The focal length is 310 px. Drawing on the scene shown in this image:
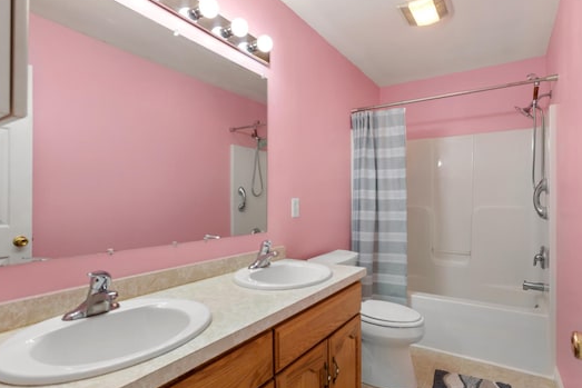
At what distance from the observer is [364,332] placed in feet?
5.89

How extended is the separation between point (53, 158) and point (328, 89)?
1.81m

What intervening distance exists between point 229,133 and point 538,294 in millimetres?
2615

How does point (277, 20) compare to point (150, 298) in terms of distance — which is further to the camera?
point (277, 20)

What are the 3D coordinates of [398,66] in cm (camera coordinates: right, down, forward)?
(97, -114, 271)

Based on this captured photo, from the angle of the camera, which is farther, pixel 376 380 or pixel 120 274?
pixel 376 380

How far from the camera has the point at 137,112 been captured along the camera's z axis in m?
1.22

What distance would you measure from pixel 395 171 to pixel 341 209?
534mm

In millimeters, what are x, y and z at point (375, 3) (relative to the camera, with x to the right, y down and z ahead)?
(521, -1156, 1868)

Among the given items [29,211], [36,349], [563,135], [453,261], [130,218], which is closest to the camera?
[36,349]

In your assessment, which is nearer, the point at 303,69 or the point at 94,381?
the point at 94,381

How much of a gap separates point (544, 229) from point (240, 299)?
234cm

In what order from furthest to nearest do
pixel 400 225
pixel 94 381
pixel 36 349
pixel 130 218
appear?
pixel 400 225 > pixel 130 218 > pixel 36 349 > pixel 94 381

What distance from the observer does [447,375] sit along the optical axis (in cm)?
191

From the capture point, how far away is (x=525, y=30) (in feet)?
6.83

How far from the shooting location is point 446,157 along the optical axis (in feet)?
9.42

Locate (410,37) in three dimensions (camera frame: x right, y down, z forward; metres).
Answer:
(0.88, -1.15, 2.23)

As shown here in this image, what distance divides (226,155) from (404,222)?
153 cm

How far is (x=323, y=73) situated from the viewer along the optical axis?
2.27 m

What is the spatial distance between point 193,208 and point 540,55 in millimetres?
2959

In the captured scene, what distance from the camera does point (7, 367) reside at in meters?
0.62

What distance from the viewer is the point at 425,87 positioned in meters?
2.97

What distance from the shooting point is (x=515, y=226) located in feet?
8.36
